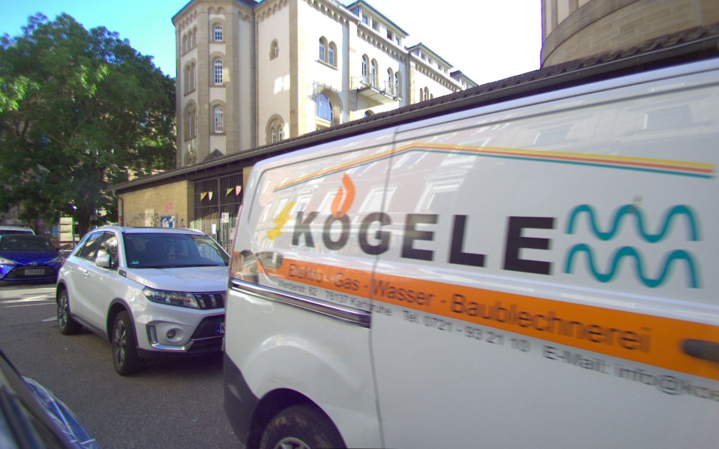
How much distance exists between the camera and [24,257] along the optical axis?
11.2 meters

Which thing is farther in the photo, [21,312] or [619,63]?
[21,312]

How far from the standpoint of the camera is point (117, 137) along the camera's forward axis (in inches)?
983

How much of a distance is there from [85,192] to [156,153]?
8.35m

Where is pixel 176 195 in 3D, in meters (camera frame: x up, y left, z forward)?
(0.99, 6.38, 13.43)

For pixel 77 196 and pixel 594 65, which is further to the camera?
pixel 77 196

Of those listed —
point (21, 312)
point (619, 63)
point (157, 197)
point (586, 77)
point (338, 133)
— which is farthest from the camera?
point (157, 197)

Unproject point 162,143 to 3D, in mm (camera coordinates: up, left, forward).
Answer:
(6179, 15240, 29729)

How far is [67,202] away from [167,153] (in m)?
10.9

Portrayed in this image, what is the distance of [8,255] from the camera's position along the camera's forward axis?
11.1 m

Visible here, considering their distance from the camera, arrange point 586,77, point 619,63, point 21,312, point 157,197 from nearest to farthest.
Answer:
point 619,63
point 586,77
point 21,312
point 157,197

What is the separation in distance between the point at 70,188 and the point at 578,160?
2346cm

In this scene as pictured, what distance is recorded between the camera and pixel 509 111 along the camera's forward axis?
3.86 feet

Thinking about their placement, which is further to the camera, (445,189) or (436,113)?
(436,113)

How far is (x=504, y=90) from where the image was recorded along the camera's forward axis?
133cm

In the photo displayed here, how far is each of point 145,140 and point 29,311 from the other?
26.9 meters

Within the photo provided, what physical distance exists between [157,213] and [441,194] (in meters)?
15.3

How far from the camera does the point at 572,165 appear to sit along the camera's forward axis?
1.04 m

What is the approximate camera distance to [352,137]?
1.50 meters

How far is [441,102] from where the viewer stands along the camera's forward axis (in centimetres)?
132

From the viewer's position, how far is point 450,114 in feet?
4.81

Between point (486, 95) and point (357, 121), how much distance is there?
0.50m

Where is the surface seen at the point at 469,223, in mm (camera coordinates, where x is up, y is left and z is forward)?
(-3, -402, 1297)
